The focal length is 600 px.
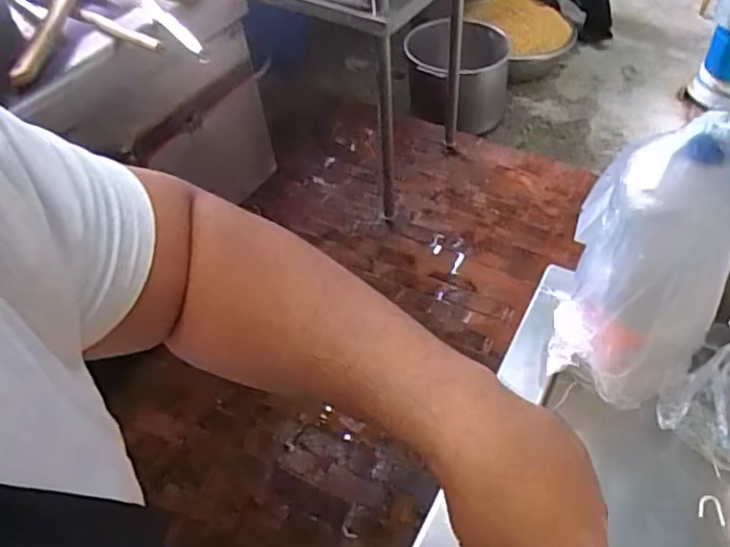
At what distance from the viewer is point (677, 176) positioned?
392mm

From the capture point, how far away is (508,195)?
76.33 inches

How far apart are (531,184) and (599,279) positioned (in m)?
1.542

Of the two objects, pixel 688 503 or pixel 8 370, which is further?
pixel 688 503

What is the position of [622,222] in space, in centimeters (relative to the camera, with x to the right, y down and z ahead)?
(19.8, -3.9, 43.6)

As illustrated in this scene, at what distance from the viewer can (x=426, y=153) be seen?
2.063m

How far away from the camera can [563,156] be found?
2.400m

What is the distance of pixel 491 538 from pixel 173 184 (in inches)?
10.42

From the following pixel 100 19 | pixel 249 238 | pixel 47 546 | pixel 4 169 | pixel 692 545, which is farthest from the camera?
pixel 100 19

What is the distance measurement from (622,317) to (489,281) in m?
1.276

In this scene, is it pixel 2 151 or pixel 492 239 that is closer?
pixel 2 151

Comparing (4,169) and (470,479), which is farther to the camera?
(470,479)

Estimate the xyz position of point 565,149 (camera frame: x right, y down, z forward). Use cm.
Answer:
(82.1, -50.4, 235.5)

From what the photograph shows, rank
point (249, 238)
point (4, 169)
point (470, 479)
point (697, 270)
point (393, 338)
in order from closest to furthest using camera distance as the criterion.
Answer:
1. point (4, 169)
2. point (470, 479)
3. point (393, 338)
4. point (249, 238)
5. point (697, 270)

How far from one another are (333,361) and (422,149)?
6.024 ft

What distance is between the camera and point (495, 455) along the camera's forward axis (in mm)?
292

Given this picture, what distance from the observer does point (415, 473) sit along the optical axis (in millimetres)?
1333

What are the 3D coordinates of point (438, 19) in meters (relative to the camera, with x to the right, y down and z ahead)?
(0.270, -0.890, 2.111)

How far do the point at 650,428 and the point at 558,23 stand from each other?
233.4 centimetres

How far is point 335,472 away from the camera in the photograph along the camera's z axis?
1388 mm

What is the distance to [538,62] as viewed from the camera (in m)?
2.350

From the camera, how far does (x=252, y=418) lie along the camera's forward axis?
1.490 m

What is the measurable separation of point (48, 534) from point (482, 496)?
177mm
